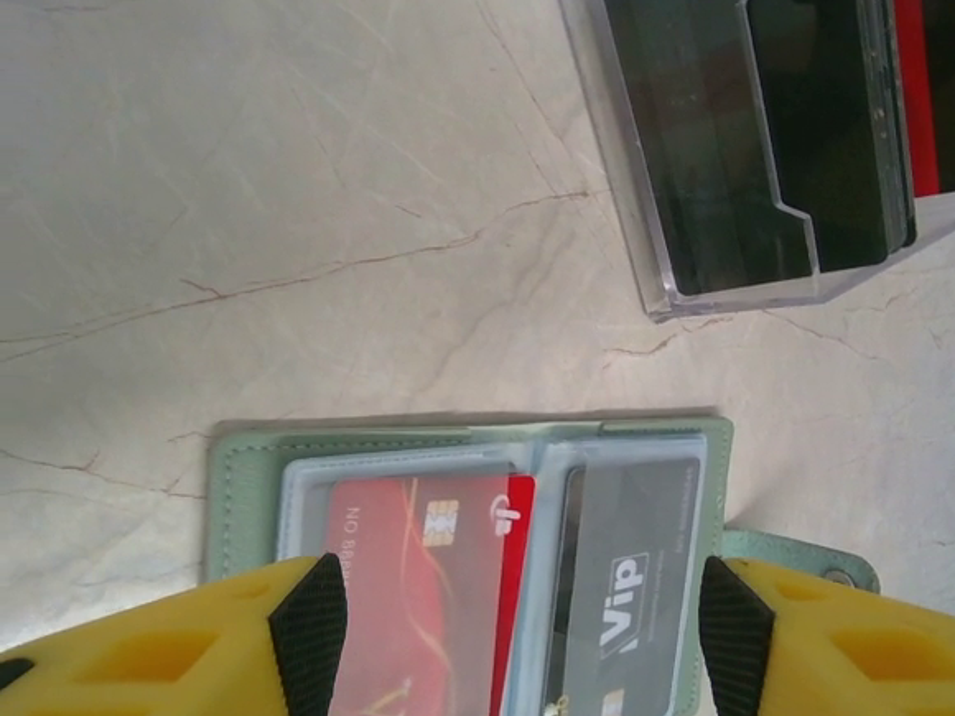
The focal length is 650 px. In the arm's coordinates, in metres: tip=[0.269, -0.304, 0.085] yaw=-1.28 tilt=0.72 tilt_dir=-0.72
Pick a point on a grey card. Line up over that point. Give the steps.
Grey card: pixel (642, 576)
Going straight down, the gripper lands at: (364, 492)
Error right in the image ≈ 0.085 m
Error up in the image ≈ -0.043 m
Image right, in the arm's axes = (cos(yaw), sin(yaw)) = (cos(-1.28), sin(-1.28)) = (0.287, -0.958)
Image up, in the arm's axes = (-sin(yaw), cos(yaw)) = (0.958, 0.287)
Move = error right × image right + error up × image up = 0.085 × (0.287, -0.958) + (-0.043) × (0.958, 0.287) = (-0.017, -0.094) m
Target = tip + move = (0.269, -0.304) + (-0.017, -0.094) = (0.252, -0.398) m
Distance to move = √((-0.017)² + (-0.094)²) = 0.096 m
Lined up already (within 0.02 m)? 0.096 ≥ 0.02, so no
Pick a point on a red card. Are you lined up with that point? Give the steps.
Red card: pixel (420, 583)
Going straight down, the gripper lands at: (364, 492)
Error right in the image ≈ 0.013 m
Error up in the image ≈ -0.025 m
Image right, in the arm's axes = (cos(yaw), sin(yaw)) = (cos(-1.28), sin(-1.28)) = (0.287, -0.958)
Image up, in the arm's axes = (-sin(yaw), cos(yaw)) = (0.958, 0.287)
Move = error right × image right + error up × image up = 0.013 × (0.287, -0.958) + (-0.025) × (0.958, 0.287) = (-0.020, -0.020) m
Target = tip + move = (0.269, -0.304) + (-0.020, -0.020) = (0.249, -0.324) m
Distance to move = √((-0.020)² + (-0.020)²) = 0.028 m
Lined up (within 0.02 m)? 0.028 ≥ 0.02, so no
